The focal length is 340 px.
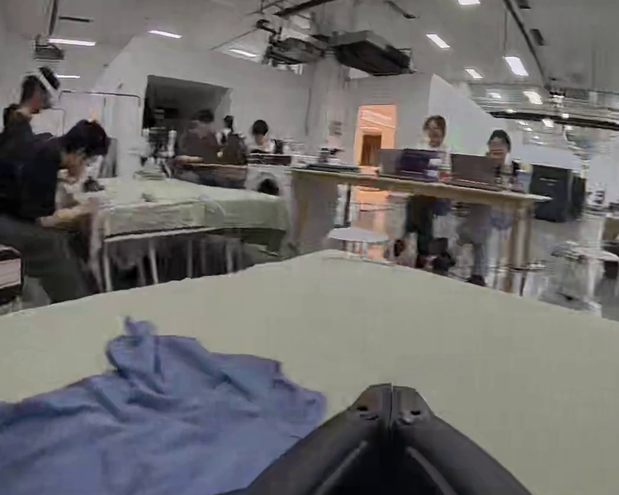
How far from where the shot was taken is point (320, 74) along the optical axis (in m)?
7.213

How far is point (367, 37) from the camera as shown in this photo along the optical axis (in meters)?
5.545

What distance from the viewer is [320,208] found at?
2.734 m

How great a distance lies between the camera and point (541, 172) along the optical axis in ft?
19.980

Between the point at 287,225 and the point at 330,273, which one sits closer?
the point at 330,273

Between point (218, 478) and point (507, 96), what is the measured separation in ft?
29.394

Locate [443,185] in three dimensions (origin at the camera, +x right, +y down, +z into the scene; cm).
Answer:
(70.2, -33.2, 165.9)

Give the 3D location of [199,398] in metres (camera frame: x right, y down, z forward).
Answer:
(-0.161, 0.203, 0.430)

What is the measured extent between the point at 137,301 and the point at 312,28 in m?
7.419

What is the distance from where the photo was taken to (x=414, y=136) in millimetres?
6505

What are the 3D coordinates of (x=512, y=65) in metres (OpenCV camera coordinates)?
(3.982, -3.854, 5.380)

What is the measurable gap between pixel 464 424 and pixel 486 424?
0.032 meters

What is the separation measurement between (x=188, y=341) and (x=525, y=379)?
0.568 meters

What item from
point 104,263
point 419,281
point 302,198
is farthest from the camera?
point 302,198

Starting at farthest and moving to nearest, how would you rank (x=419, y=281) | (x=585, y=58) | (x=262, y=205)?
(x=585, y=58) > (x=262, y=205) > (x=419, y=281)

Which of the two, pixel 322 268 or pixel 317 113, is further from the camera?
pixel 317 113

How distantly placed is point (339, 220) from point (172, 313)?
2445 millimetres

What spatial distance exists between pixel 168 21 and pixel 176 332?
7.216 metres

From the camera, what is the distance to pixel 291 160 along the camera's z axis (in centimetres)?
255.0

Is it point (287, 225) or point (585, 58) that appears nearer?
point (287, 225)

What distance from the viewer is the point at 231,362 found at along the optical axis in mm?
514

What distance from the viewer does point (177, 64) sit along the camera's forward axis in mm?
5805

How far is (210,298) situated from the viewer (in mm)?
789
